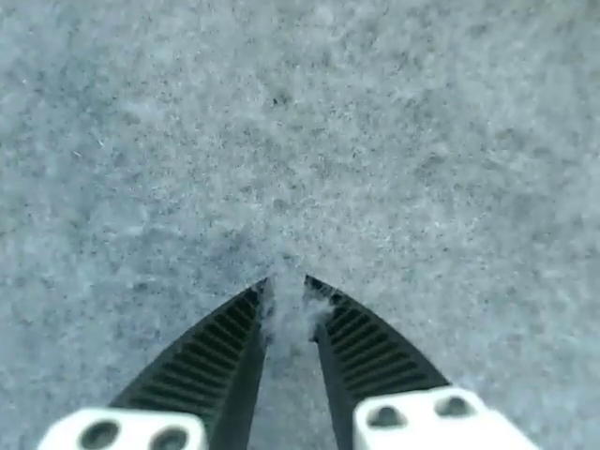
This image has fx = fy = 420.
Q: What is the distance between the camera and point (131, 305)? Reply in plain English.
A: Around 14.2 cm.
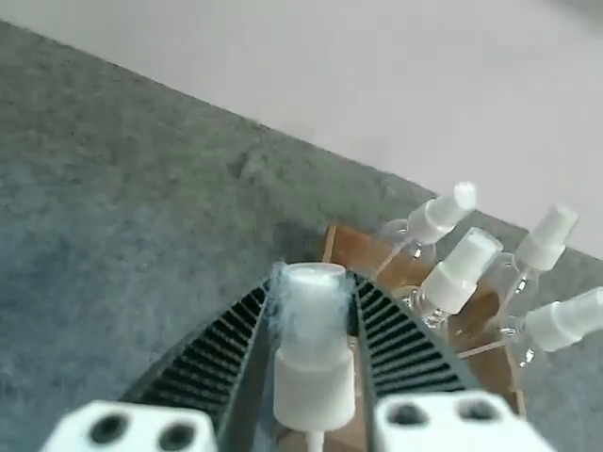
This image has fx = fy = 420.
Q: What is the distance between the camera and point (299, 401)? Reply in plain English.
A: Around 12.6 cm.
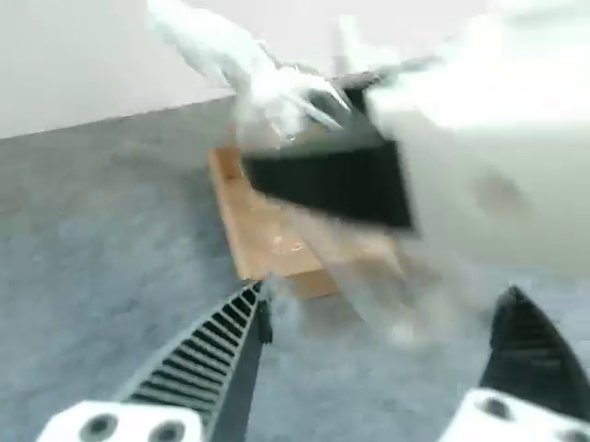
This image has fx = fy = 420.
Q: What is the distance between the camera and point (241, 310)? Reply in plain English.
A: Around 11.9 cm.
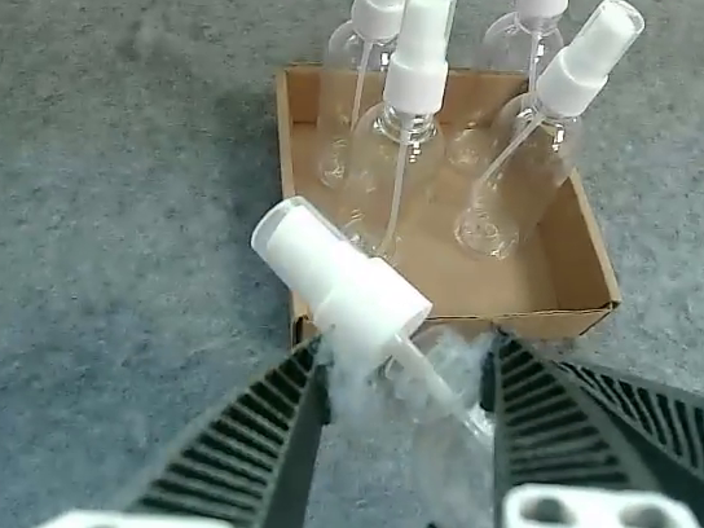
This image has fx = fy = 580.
Q: What is the distance between the camera and point (167, 114)? Reply in plain English.
A: Around 45.1 cm.
